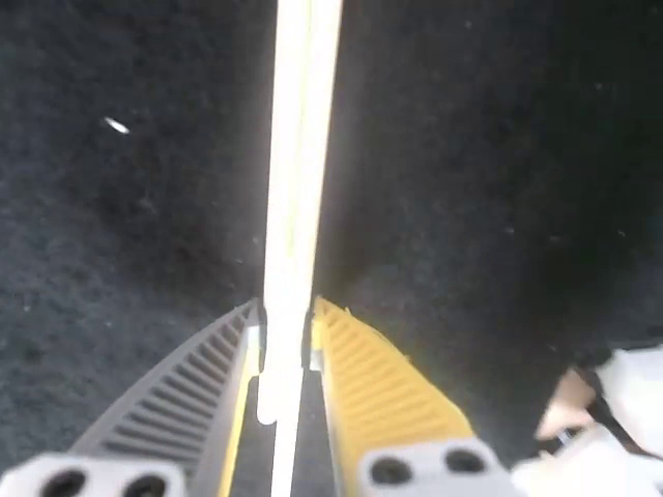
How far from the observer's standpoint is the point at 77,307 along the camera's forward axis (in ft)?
0.400

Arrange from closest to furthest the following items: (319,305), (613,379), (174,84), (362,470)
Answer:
(362,470) < (174,84) < (319,305) < (613,379)

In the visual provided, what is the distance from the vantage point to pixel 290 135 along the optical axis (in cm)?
10.5

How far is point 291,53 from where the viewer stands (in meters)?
0.097

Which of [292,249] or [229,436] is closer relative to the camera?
[229,436]

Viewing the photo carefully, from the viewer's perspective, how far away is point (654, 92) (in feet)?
0.356

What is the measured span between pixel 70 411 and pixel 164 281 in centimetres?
5.3

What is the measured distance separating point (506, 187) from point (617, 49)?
1.47 inches

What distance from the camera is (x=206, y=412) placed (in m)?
0.088

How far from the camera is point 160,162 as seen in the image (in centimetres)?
10.7

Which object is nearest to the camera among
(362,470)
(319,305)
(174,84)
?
(362,470)

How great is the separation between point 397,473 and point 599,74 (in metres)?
0.095

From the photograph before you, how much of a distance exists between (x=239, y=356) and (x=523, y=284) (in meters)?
0.080

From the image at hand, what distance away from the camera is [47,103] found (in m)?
0.099

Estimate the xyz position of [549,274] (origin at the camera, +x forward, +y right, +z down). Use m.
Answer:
(0.130, 0.063, 0.009)

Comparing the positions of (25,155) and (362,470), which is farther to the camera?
(25,155)

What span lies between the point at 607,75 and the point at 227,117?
0.280ft

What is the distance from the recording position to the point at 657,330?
14.3 cm

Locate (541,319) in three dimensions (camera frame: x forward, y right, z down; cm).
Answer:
(13.7, 6.4, 2.2)

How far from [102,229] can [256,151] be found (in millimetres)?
42

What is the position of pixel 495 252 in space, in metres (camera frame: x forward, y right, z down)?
(0.125, 0.047, 0.003)

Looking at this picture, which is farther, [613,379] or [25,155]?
[613,379]

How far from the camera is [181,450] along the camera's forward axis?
0.258 feet
